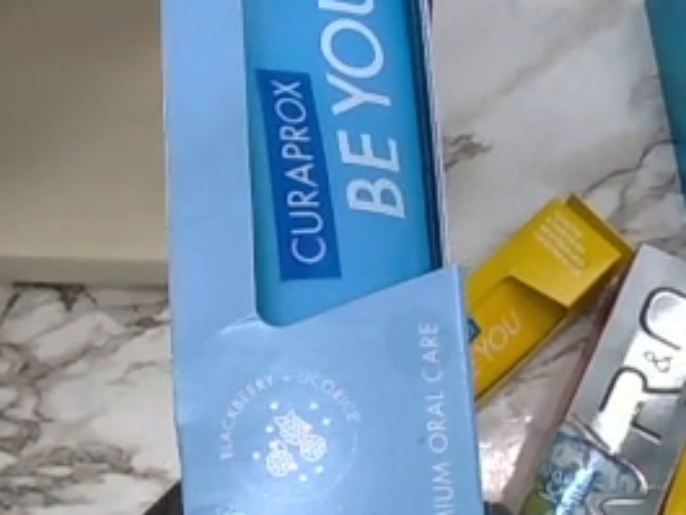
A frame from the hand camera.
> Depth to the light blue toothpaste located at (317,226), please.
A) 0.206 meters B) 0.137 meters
B
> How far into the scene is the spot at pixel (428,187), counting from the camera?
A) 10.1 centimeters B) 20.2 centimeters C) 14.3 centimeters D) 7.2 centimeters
C
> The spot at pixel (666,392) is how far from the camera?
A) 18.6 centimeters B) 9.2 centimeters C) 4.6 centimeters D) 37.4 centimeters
D
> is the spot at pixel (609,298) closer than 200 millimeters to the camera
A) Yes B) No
B
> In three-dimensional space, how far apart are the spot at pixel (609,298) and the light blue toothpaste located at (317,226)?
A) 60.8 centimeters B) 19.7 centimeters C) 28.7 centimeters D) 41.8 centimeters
C
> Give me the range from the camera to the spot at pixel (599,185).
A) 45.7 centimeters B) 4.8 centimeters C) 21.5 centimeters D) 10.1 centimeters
A
